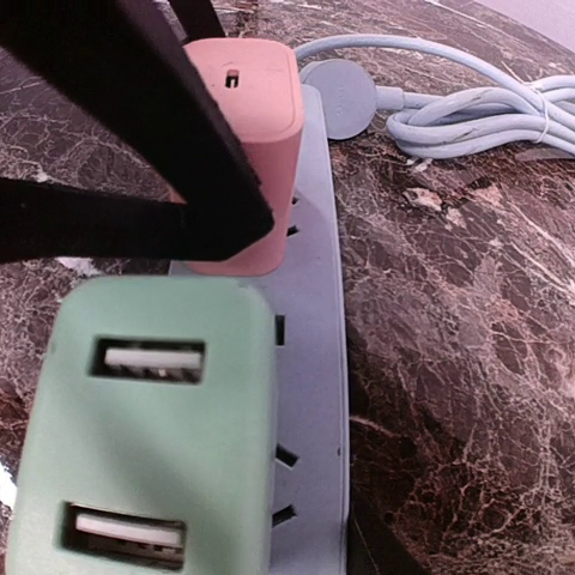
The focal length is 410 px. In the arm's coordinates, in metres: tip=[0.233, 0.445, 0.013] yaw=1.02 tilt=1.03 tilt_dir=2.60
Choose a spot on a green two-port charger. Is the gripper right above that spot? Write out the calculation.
Green two-port charger: at (147, 458)
Going straight down, the gripper lands at: (238, 497)
Gap right in the image ≈ -0.007 m
Gap up in the image ≈ -0.002 m
Image right, in the arm's axes = (cos(yaw), sin(yaw)) = (cos(1.02), sin(1.02)) = (0.523, 0.852)
Image up, in the arm's axes = (-sin(yaw), cos(yaw)) = (-0.852, 0.523)
Move = gap right × image right + gap up × image up = -0.007 × (0.523, 0.852) + (-0.002) × (-0.852, 0.523) = (-0.002, -0.007) m
Target = tip + move = (0.233, 0.445) + (-0.002, -0.007) = (0.231, 0.438) m
Distance to move = √((-0.002)² + (-0.007)²) = 0.007 m
Lined up (within 0.02 m)? 0.007 < 0.02, so yes
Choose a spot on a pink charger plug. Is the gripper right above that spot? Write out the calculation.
Pink charger plug: at (249, 74)
Going straight down, the gripper lands at: (238, 497)
Gap right in the image ≈ 0.004 m
Gap up in the image ≈ 0.068 m
Image right, in the arm's axes = (cos(yaw), sin(yaw)) = (cos(1.02), sin(1.02)) = (0.523, 0.852)
Image up, in the arm's axes = (-sin(yaw), cos(yaw)) = (-0.852, 0.523)
Move = gap right × image right + gap up × image up = 0.004 × (0.523, 0.852) + 0.068 × (-0.852, 0.523) = (-0.056, 0.039) m
Target = tip + move = (0.233, 0.445) + (-0.056, 0.039) = (0.177, 0.484) m
Distance to move = √((-0.056)² + 0.039²) = 0.068 m
Lined up (within 0.02 m)? 0.068 ≥ 0.02, so no
